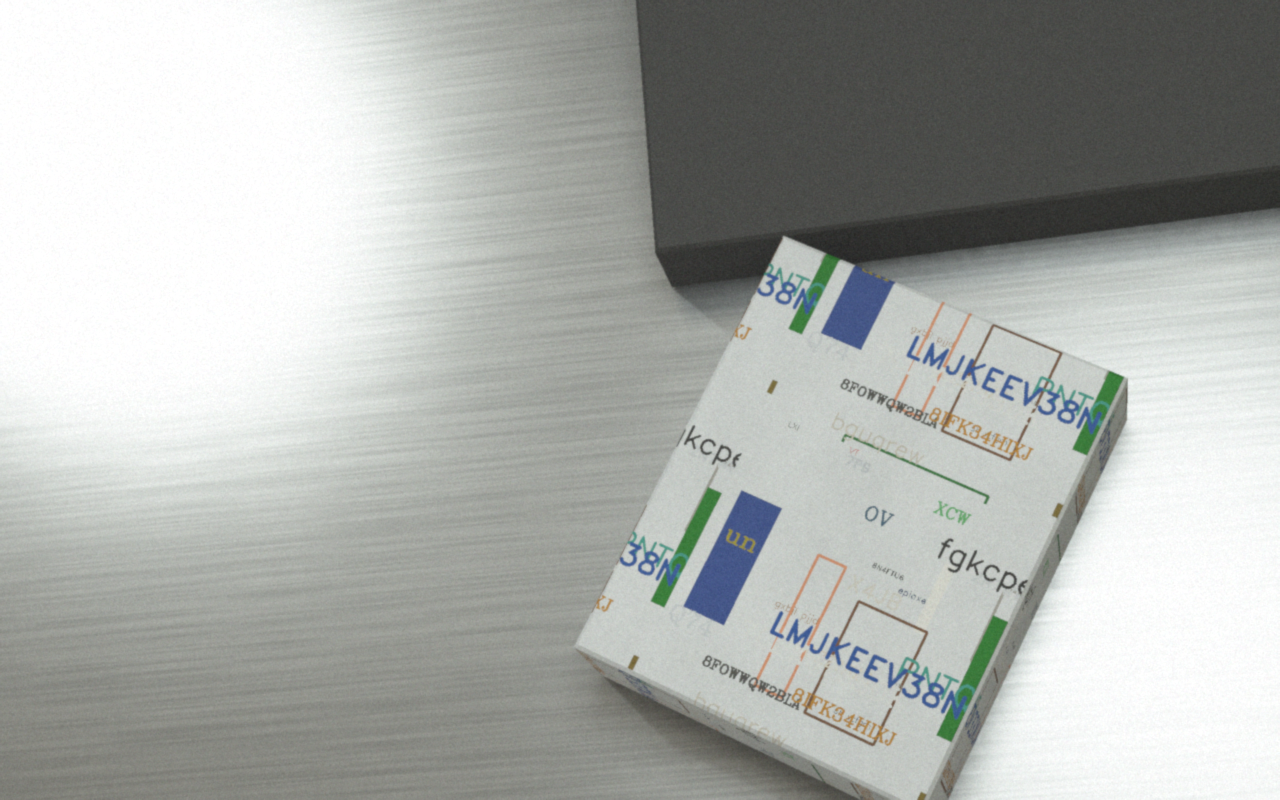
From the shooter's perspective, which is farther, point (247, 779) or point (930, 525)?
point (247, 779)

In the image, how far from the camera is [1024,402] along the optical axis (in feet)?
1.620

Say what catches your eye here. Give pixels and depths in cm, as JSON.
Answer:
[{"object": "box", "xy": [857, 528], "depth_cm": 49.2}]

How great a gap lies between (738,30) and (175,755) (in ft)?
0.651

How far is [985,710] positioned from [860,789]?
3.2cm

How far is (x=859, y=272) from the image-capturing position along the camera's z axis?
50.8 centimetres

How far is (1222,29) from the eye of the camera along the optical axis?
518 mm

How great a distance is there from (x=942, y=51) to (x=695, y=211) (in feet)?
0.206

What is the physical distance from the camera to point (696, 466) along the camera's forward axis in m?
0.502

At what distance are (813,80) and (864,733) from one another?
0.143 m

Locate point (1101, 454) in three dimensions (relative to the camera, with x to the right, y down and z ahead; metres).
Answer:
(0.094, 0.011, 0.503)

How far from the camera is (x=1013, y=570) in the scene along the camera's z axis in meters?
0.484

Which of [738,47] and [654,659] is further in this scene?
[738,47]

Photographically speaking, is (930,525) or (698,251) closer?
(930,525)

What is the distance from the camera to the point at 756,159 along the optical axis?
1.731 feet

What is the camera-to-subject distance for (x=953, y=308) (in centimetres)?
50.2

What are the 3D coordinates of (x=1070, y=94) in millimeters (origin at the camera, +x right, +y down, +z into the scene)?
(90, -64, 519)

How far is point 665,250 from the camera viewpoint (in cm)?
52.6
